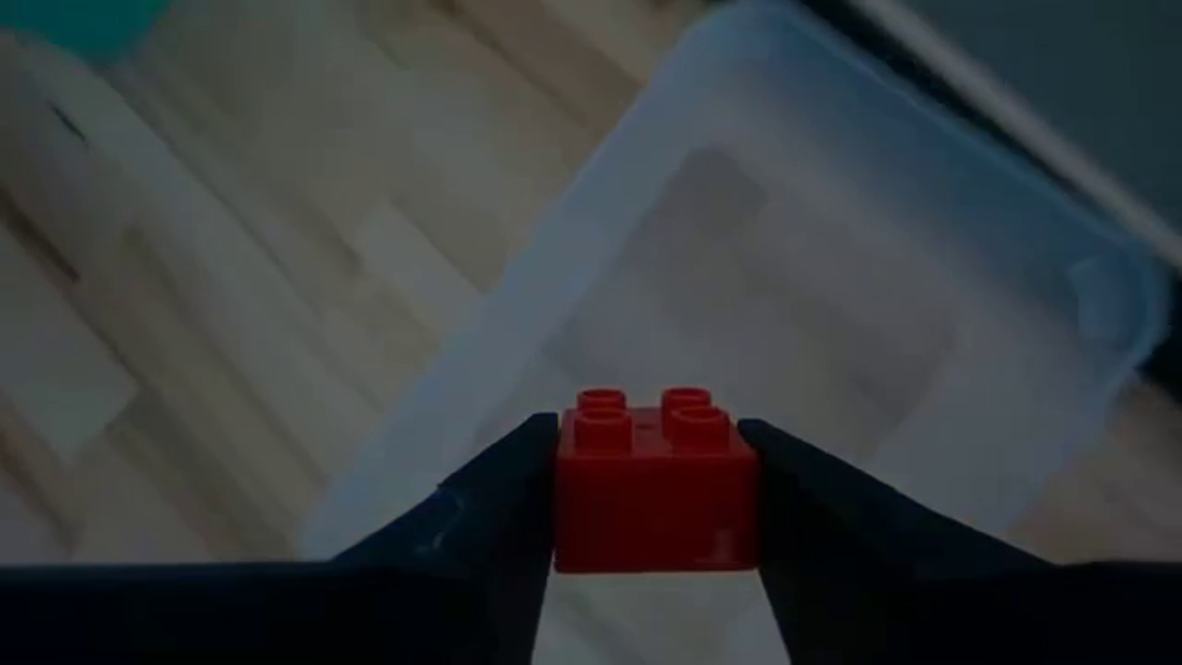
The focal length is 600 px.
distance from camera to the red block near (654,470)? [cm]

8.7 centimetres

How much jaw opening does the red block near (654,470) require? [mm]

29 millimetres

